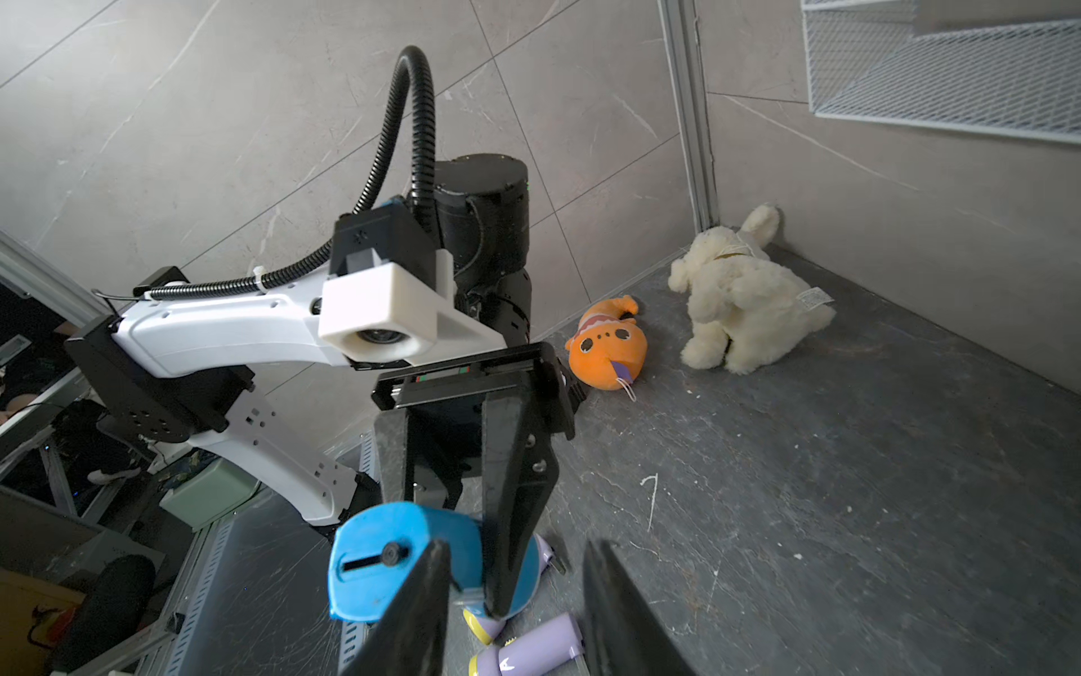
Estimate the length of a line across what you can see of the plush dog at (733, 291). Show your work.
Physical span ≈ 20.8 cm
Edge pixels: (698, 234), (775, 360)
Span in the image = √((775 - 698)² + (360 - 234)²) = 148 px
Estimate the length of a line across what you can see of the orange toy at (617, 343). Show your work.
Physical span ≈ 10.7 cm
Edge pixels: (578, 327), (644, 355)
Span in the image = √((644 - 578)² + (355 - 327)²) = 72 px
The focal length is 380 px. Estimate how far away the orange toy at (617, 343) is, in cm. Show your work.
Depth = focal length · physical span / span in the image = 380 · 10.7 / 72 = 56.5 cm
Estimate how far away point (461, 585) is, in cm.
13.3
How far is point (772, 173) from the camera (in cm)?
58.5
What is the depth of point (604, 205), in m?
0.73
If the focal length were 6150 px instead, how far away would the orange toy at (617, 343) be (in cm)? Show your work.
Depth = focal length · physical span / span in the image = 6150 · 10.7 / 72 = 914.0 cm
